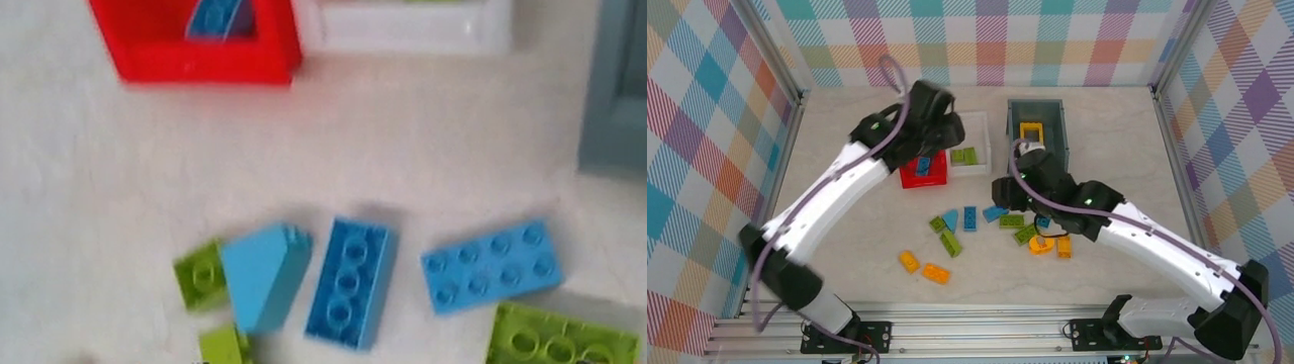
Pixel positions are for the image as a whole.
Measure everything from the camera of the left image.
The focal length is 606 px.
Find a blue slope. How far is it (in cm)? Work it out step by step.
Pixel: (261, 273)
Edges: (263, 228), (282, 325)
Size in pixels = √((282 - 263)² + (325 - 228)²) = 99 px
True size ≈ 5.5 cm
Distance = focal length · true size / size in pixels = 606 · 5.5 / 99 = 33.7 cm
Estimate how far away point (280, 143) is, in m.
0.370
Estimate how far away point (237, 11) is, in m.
0.378
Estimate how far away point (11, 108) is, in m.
0.450
